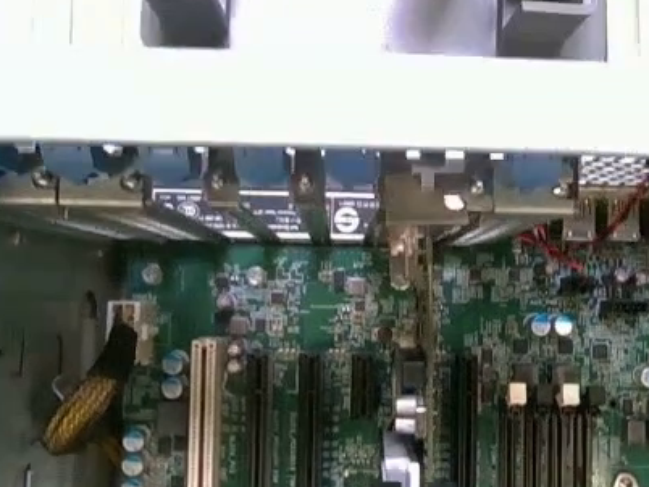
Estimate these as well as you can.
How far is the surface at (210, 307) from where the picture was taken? The surface at (210, 307) sits about 26.0 centimeters away.
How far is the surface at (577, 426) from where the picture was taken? The surface at (577, 426) sits about 24.9 centimeters away.
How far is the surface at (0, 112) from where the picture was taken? The surface at (0, 112) sits about 11.0 centimeters away.
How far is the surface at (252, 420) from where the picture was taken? The surface at (252, 420) sits about 25.2 centimeters away.
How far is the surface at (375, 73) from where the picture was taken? The surface at (375, 73) sits about 11.0 centimeters away.
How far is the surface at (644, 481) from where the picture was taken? The surface at (644, 481) sits about 24.8 centimeters away.
